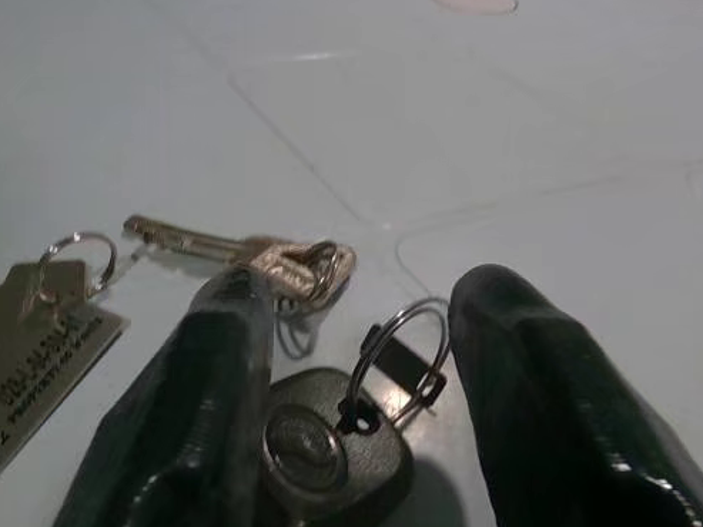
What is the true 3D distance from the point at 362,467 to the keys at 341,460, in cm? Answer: 0.4 cm
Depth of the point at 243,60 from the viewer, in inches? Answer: 9.0 in
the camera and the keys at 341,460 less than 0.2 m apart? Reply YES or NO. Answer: YES
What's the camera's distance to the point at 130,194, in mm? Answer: 164 mm
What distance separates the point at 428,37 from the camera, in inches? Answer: 10.3 in
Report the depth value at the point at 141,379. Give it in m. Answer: 0.071 m
